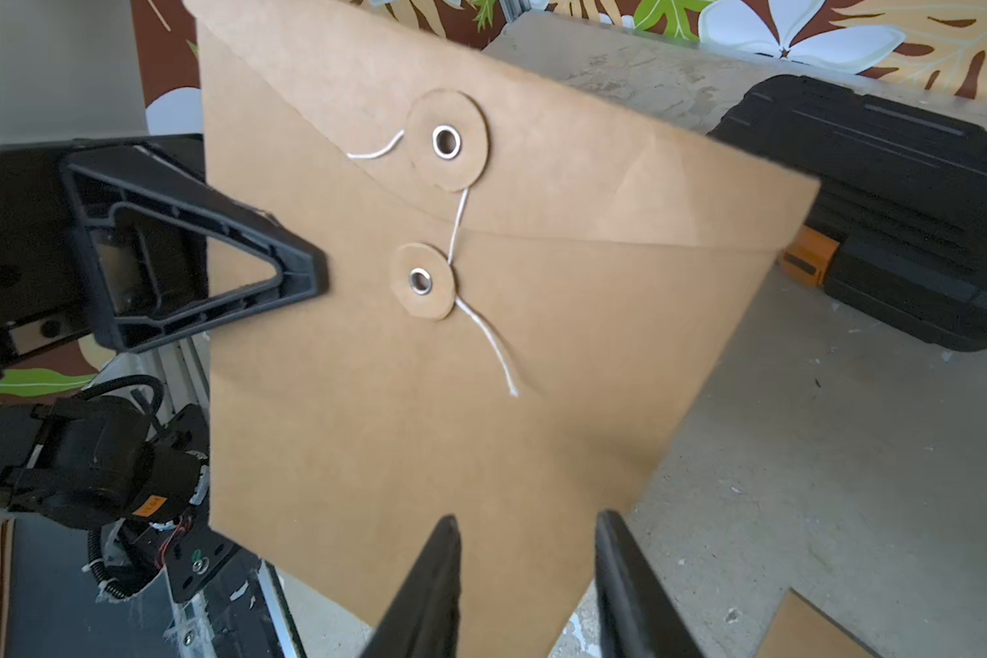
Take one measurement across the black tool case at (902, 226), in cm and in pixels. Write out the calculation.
True size ≈ 15.4 cm
Endpoints: (877, 318), (934, 113)
Size in the image = √((934 - 877)² + (318 - 113)²) = 213 px
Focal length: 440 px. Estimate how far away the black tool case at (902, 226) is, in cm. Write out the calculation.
Distance from the camera = focal length · true size / size in the image = 440 · 15.4 / 213 = 31.8 cm
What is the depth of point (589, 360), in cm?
12.6
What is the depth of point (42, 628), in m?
0.439
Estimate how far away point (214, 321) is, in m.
0.155
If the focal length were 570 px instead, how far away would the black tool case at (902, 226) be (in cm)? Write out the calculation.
Distance from the camera = focal length · true size / size in the image = 570 · 15.4 / 213 = 41.2 cm
